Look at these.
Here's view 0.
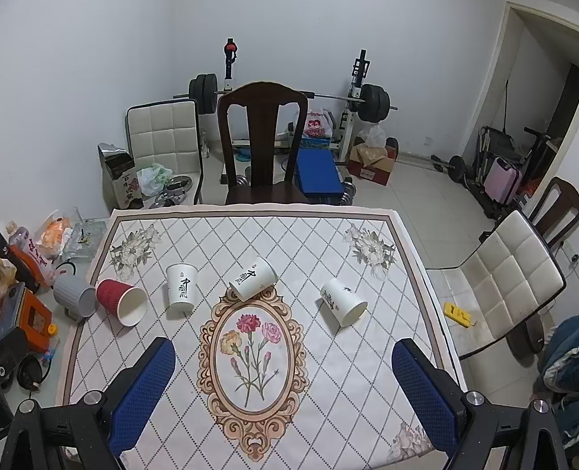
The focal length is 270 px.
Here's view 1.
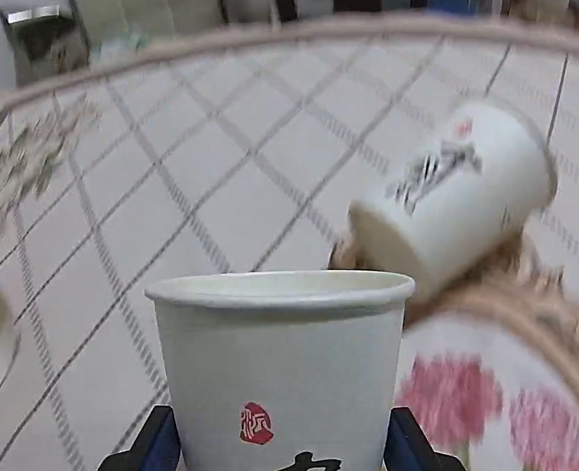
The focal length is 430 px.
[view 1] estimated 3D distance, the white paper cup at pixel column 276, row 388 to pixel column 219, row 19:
1.174 metres
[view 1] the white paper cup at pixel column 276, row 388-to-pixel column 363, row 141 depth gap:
0.203 metres
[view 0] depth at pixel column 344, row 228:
0.769 metres
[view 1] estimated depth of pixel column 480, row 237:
0.183 metres
